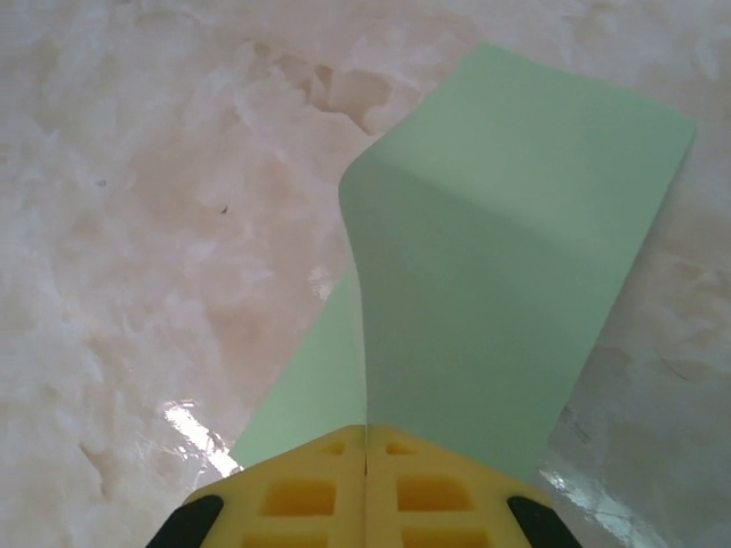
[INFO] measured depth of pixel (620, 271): 162 mm
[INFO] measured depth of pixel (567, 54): 188 mm
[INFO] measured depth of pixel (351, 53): 206 mm
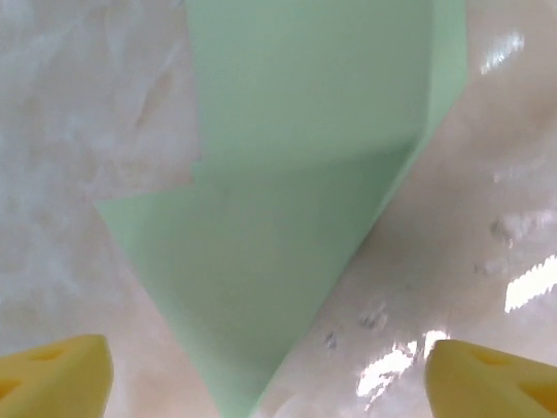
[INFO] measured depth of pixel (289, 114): 119 mm
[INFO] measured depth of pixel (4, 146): 151 mm
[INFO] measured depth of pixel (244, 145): 124 mm
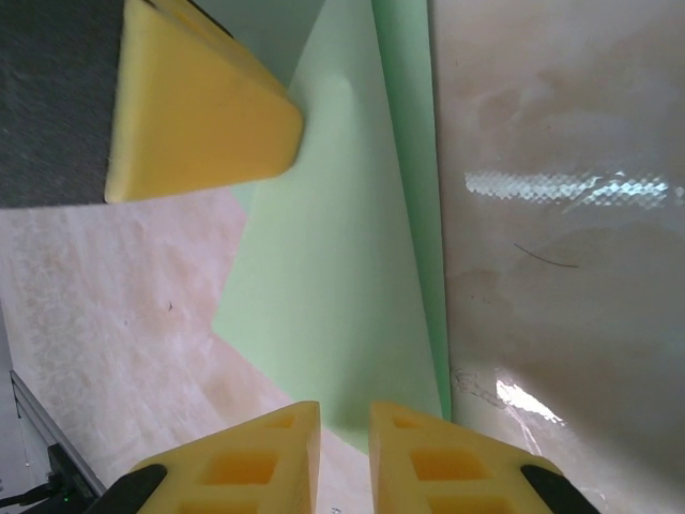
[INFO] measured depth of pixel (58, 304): 362 mm
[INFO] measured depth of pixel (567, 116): 84 mm
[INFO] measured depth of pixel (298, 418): 80 mm
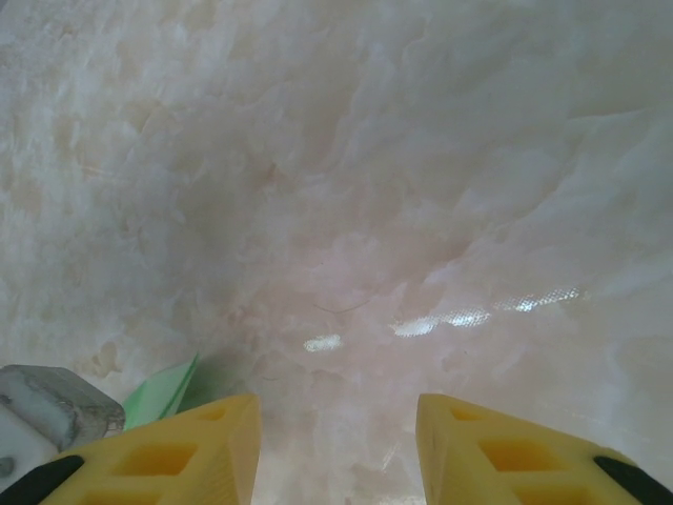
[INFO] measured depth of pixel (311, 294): 221 mm
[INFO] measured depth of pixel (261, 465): 235 mm
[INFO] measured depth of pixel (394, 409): 193 mm
